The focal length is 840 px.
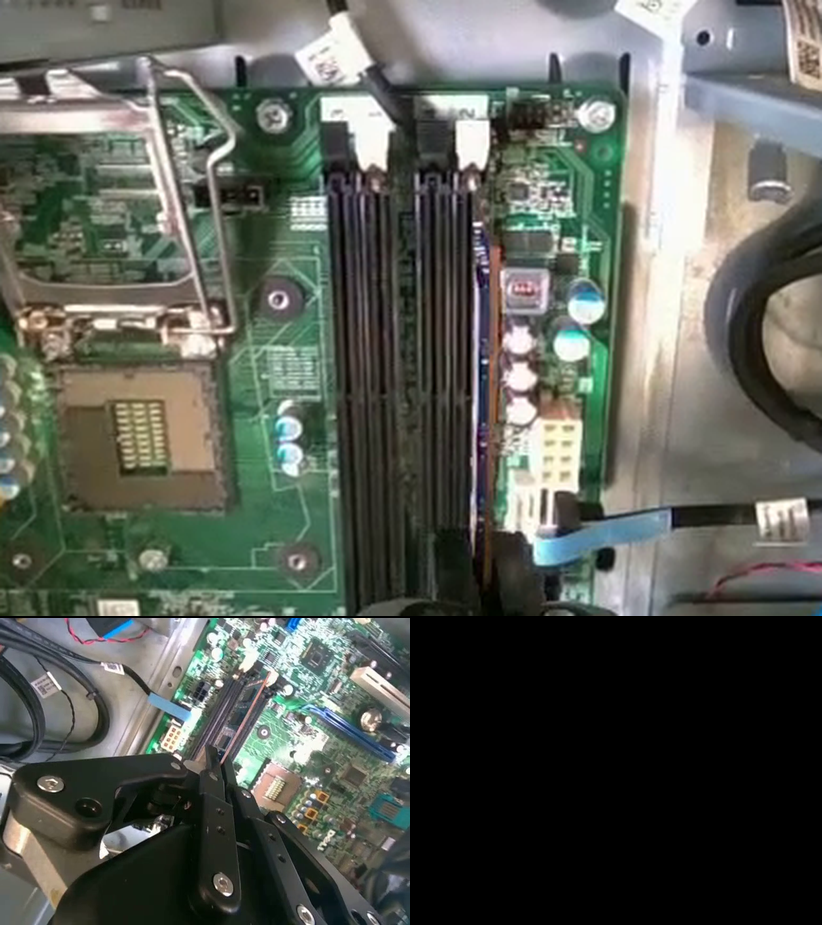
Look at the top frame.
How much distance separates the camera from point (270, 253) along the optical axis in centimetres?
19.8

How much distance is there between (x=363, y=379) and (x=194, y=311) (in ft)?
0.142

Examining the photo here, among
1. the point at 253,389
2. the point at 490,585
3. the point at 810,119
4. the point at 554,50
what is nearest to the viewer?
the point at 810,119

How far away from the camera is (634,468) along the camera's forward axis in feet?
0.752

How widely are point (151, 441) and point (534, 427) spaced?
0.318 feet

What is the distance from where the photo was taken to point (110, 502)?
0.719 ft

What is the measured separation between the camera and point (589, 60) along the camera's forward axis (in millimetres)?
191

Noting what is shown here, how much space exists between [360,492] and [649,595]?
9.7 cm

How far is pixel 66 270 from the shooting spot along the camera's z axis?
0.657ft

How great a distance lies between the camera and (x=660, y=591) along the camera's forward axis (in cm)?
24.6

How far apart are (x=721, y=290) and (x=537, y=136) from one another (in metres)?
0.067

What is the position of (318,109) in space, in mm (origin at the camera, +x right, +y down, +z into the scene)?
(-20, -44, 186)

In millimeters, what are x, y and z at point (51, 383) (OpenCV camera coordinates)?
(-89, 19, 208)

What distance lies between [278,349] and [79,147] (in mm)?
66

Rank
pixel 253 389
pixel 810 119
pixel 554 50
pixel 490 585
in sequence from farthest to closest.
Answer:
pixel 253 389, pixel 554 50, pixel 490 585, pixel 810 119

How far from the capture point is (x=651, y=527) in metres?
0.206

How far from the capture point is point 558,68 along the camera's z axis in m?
0.191

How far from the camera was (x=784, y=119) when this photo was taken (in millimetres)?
130

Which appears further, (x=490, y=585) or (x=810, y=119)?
(x=490, y=585)

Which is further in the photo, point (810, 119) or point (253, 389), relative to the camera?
point (253, 389)

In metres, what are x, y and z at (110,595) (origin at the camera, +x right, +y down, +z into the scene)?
(-0.083, 0.080, 0.232)

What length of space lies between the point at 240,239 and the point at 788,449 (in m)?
0.157

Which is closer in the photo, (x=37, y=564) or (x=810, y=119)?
(x=810, y=119)
